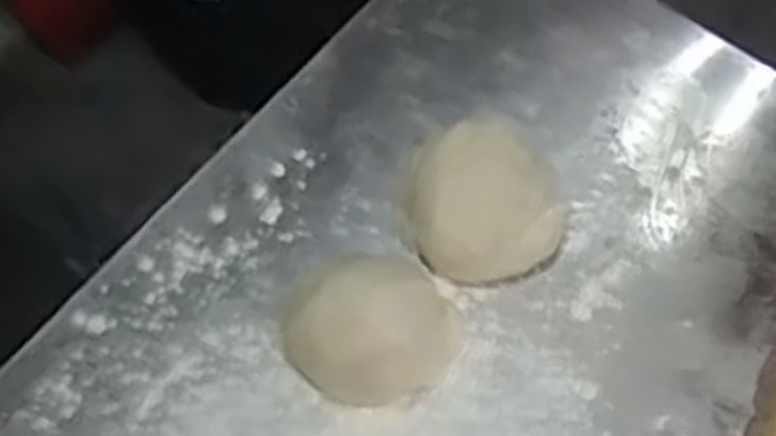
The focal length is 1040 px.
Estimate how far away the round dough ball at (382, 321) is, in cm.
55.3
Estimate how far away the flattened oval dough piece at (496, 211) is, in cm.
58.2
